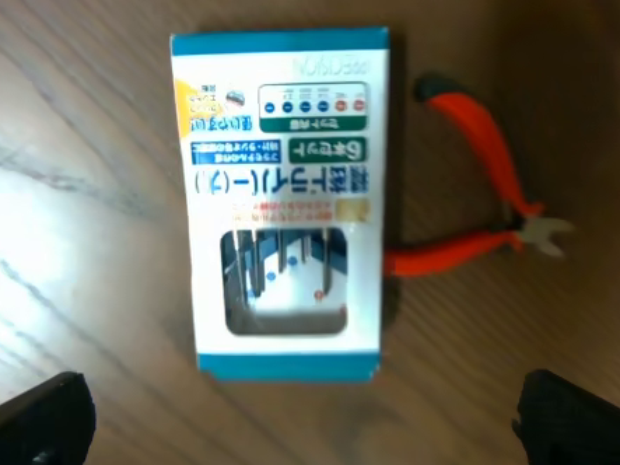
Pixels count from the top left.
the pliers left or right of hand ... right
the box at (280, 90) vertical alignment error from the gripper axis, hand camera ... 54 mm up
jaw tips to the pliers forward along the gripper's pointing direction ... 112 mm
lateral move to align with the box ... 6 mm left
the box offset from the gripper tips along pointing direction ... 93 mm
